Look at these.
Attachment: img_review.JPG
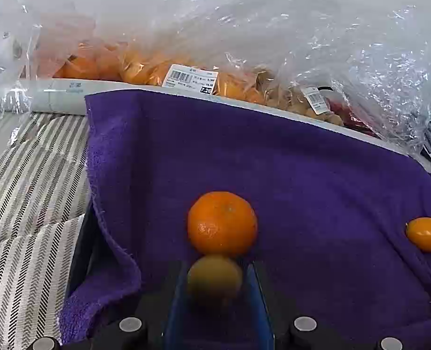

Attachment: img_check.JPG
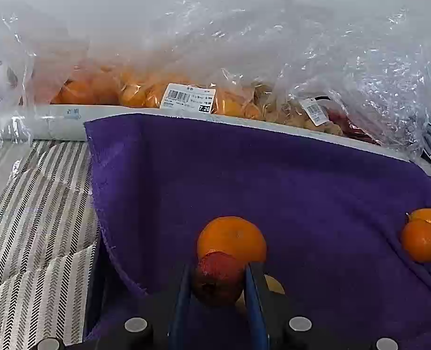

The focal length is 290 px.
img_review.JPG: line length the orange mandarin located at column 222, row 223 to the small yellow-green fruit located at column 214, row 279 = 3.5 cm
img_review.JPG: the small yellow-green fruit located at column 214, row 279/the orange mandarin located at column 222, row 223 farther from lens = The orange mandarin
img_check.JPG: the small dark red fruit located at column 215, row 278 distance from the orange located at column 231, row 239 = 4.5 cm
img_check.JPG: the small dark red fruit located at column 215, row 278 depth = 10.8 cm
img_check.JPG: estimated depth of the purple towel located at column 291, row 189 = 24.5 cm
